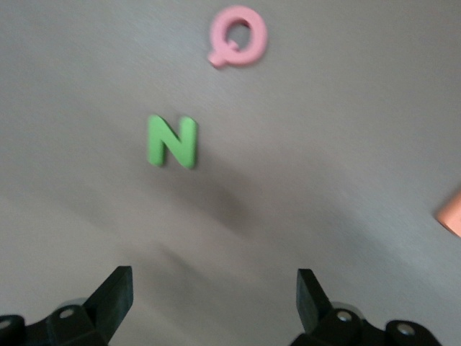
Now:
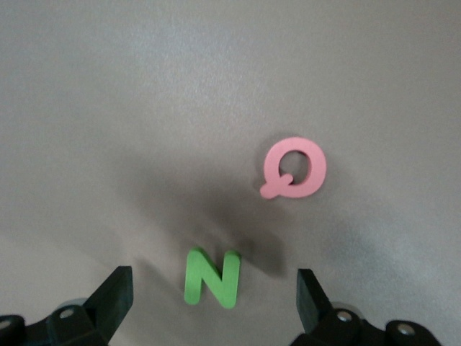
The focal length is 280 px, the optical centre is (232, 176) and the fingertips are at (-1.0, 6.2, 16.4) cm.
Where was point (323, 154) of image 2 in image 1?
[261, 19]
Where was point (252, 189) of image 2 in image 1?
[203, 61]
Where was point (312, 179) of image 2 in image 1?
[255, 44]
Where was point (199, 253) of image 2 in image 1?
[159, 118]
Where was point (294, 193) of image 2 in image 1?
[240, 59]
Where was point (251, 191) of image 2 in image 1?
[203, 63]
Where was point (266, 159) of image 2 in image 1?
[213, 29]
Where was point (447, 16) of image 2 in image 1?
out of view
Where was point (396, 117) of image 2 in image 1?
out of view
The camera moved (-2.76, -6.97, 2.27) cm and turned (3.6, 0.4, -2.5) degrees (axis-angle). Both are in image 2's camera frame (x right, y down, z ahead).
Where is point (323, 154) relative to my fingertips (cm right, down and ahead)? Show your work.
In image 1: (261, 19)
Lens distortion: small
Without the rotation = (261, 19) rotated by (-3.6, -0.4, 2.5) degrees = (264, 43)
Parallax in y = 43 - 154 = -111 px
Pixels from centre = 43 - 176 = -133 px
Depth = (focal length × move down - pixels from centre × move ahead) / parallax = (280 × (-6.97) - (-133) × 2.27) / (-111) = (-1951.6 - (-301.91)) / (-111) = -1649.69 / (-111) = 14.9 cm
Right of the camera = (x - centre x) × depth / focal length = (323 - 232) × 14.9 / 280 = 4.8 cm
Down from the camera = (y - centre y) × depth / focal length = (154 - 176) × 14.9 / 280 = -1.2 cm
Offset = (right, down, depth) - fingertips = (4.8, -1.2, 14.9) - (-1.0, 6.2, 16.4) = (5.8, -7.4, -1.5) cm
Between the fingers? no
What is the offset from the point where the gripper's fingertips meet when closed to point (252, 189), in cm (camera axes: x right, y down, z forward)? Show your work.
In image 1: (203, 61)
Lens distortion: small
Without the rotation = (203, 61) rotated by (-3.6, -0.4, 2.5) degrees = (206, 80)
Parallax in y = 80 - 189 = -109 px
Pixels from centre = 80 - 176 = -96 px
Depth = (focal length × move down - pixels from centre × move ahead) / parallax = (280 × (-6.97) - (-96) × 2.27) / (-109) = (-1951.6 - (-217.92)) / (-109) = -1733.68 / (-109) = 15.9 cm
Right of the camera = (x - centre x) × depth / focal length = (252 - 232) × 15.9 / 280 = 1.1 cm
Down from the camera = (y - centre y) × depth / focal length = (189 - 176) × 15.9 / 280 = 0.7 cm
Offset = (right, down, depth) - fingertips = (1.1, 0.7, 15.9) - (-1.0, 6.2, 16.4) = (2.1, -5.5, -0.5) cm
Between the fingers? no
